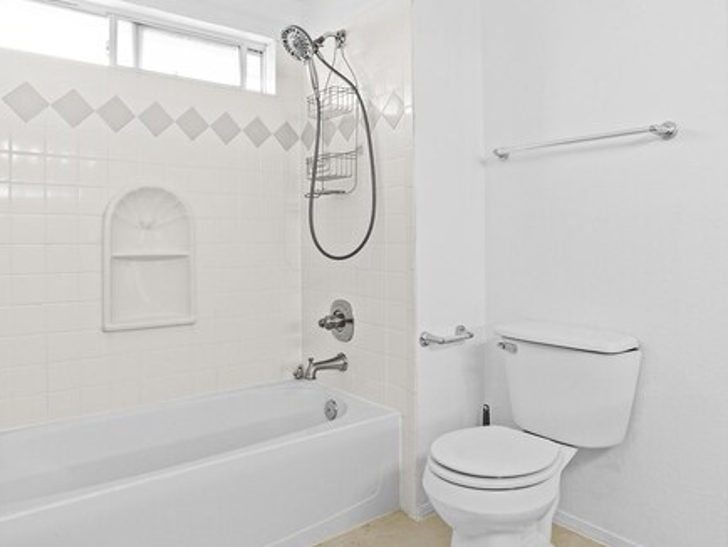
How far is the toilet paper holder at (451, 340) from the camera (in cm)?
219.5
